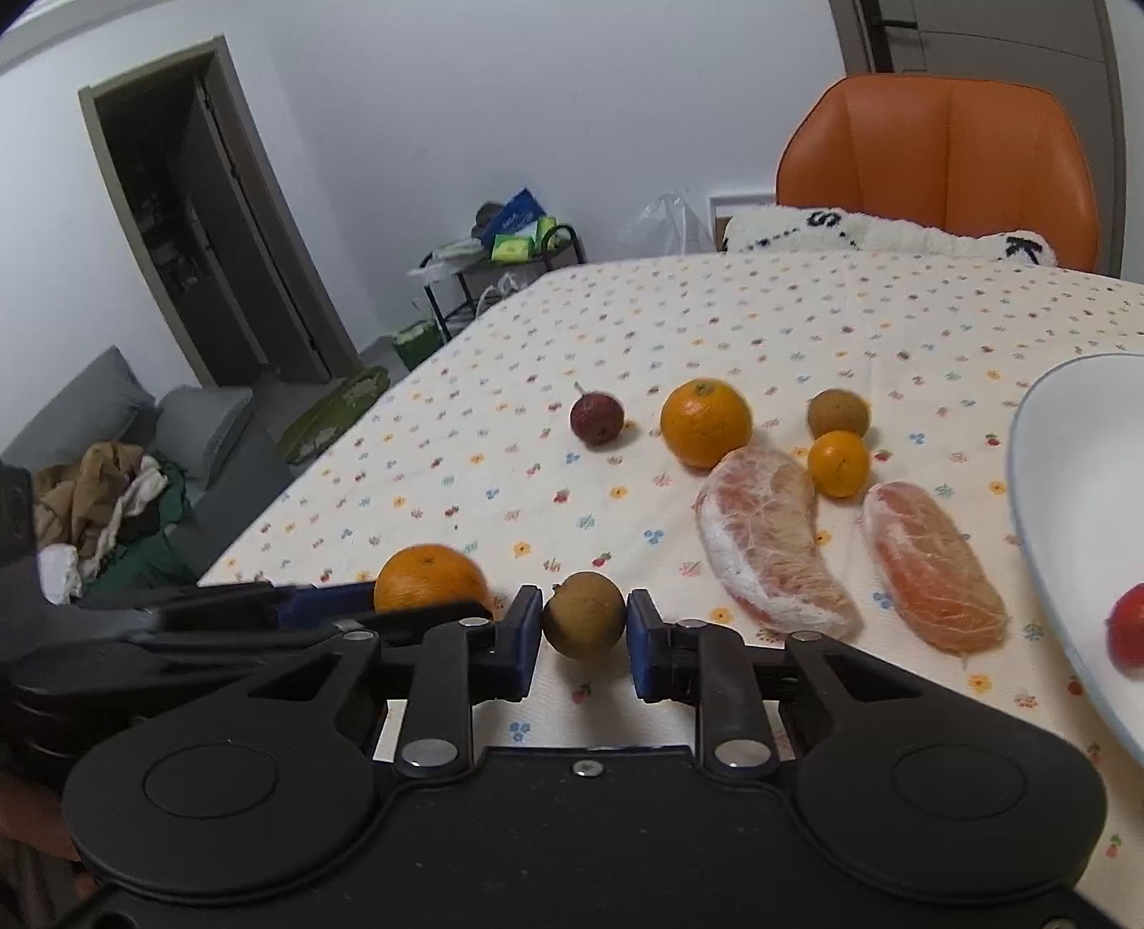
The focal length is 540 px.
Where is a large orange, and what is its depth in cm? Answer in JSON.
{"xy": [705, 417], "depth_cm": 21.0}
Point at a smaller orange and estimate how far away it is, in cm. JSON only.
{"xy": [840, 459], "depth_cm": 18.3}
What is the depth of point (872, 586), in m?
0.158
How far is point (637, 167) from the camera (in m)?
1.540
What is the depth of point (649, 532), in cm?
20.8
